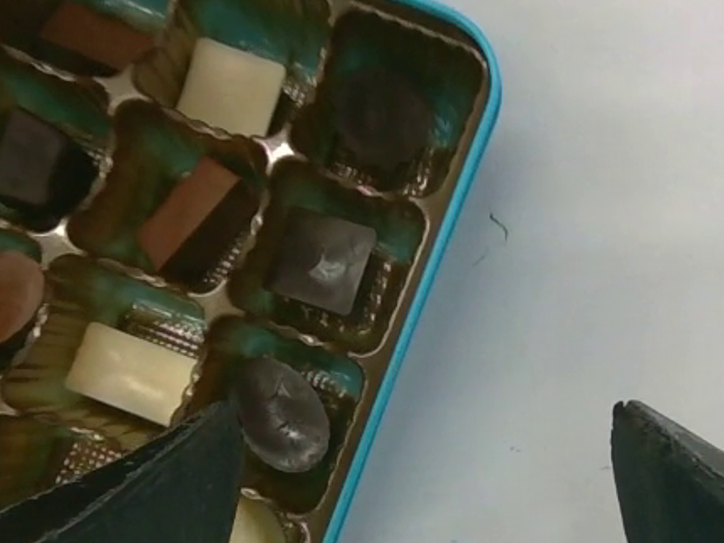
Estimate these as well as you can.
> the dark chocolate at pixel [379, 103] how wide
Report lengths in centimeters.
Somewhere near 2.6 cm.
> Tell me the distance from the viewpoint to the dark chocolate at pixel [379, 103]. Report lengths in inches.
Roughly 7.9 in from the viewpoint.
